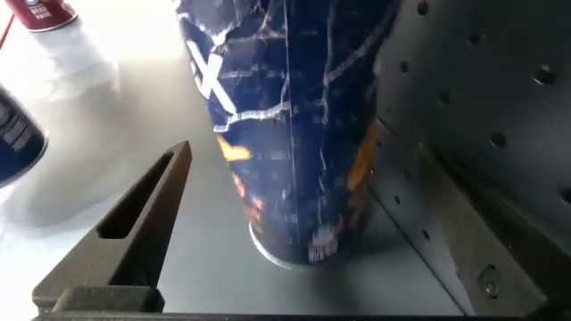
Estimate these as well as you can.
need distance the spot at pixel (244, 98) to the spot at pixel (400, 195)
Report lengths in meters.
It's about 0.125 meters.
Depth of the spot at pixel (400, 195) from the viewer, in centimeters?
It's about 16.6 centimeters away.
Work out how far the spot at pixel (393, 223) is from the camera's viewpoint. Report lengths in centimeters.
Roughly 18.0 centimeters from the viewpoint.
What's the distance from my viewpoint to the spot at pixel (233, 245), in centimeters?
Somewhere near 17.9 centimeters.
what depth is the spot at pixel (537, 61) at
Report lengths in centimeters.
I'd say 8.0 centimeters.
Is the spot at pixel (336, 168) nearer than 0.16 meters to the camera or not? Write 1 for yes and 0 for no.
1
